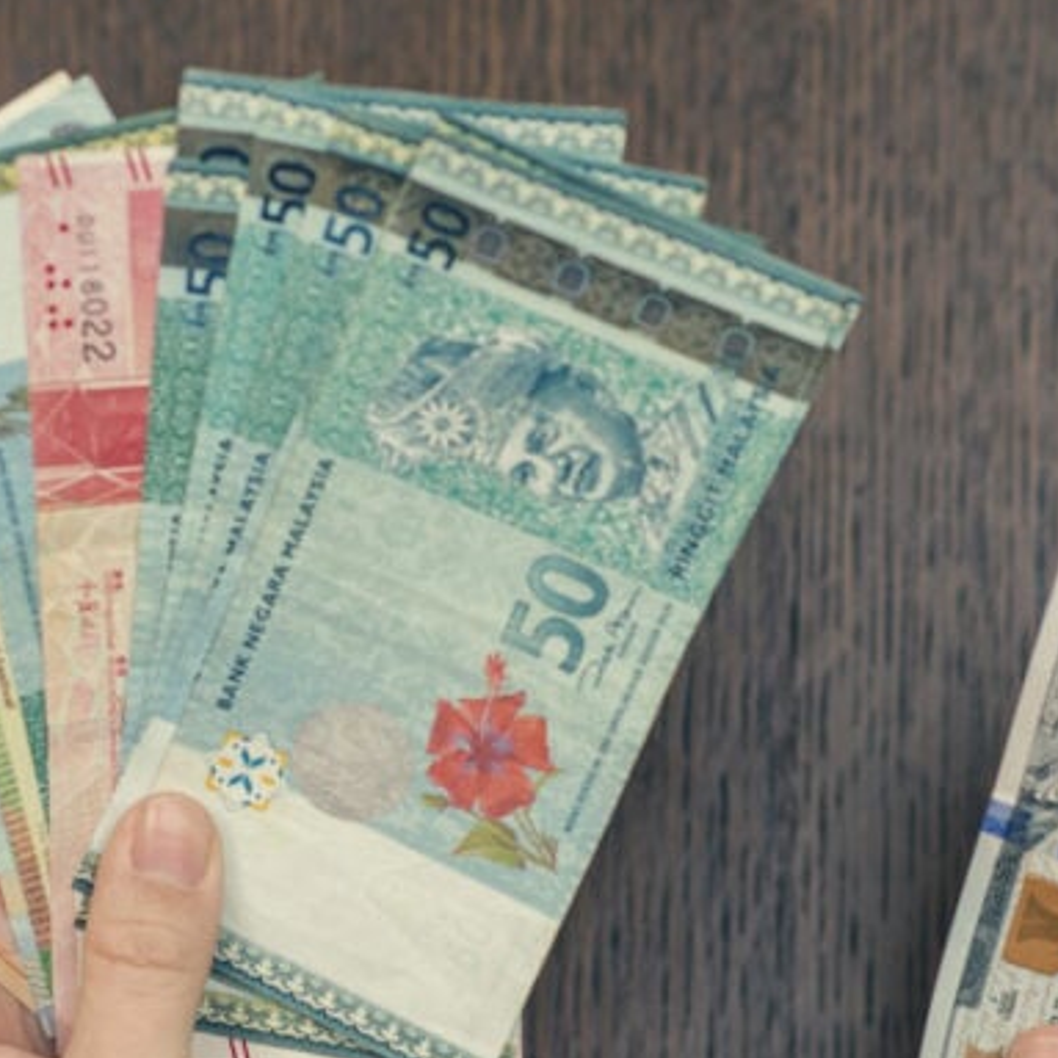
Compute the depth of the stack of banknotes near (203, 526) in camera coordinates. Give it in centimetres. Just the number.
=> 45
Measure how far the teal banknote near (476, 589) and the point at (147, 335) are from each other. Give it in centimetres. Just the number.
=> 7
From this vantage point, how far off is the teal banknote near (476, 589) (centimetres)? Just the number.
=> 45
